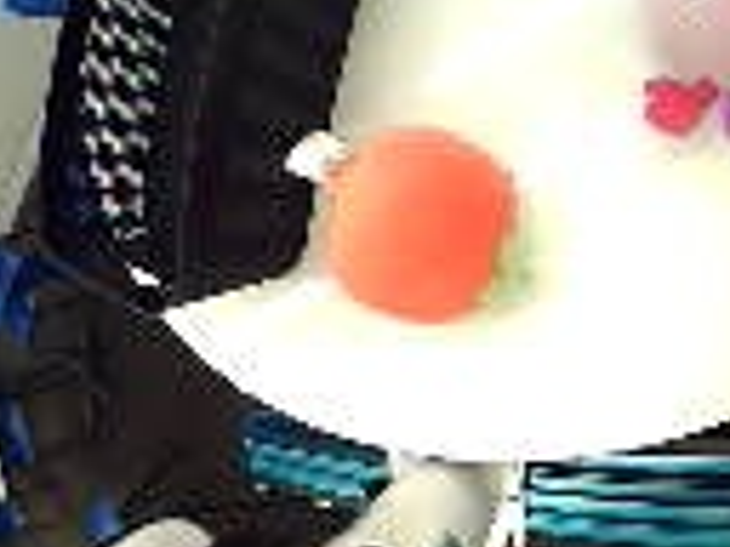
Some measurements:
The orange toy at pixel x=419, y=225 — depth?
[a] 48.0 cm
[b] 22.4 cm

[b]

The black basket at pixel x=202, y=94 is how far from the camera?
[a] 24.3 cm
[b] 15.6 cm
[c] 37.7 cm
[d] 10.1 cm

[a]

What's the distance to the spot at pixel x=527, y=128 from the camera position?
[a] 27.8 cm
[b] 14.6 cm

[a]

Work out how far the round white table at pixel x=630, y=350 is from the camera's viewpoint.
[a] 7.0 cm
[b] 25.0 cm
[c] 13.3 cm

[b]

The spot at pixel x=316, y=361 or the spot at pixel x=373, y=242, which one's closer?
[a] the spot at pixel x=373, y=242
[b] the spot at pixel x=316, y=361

[a]

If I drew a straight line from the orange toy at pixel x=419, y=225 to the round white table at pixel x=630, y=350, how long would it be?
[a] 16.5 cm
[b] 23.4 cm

[a]

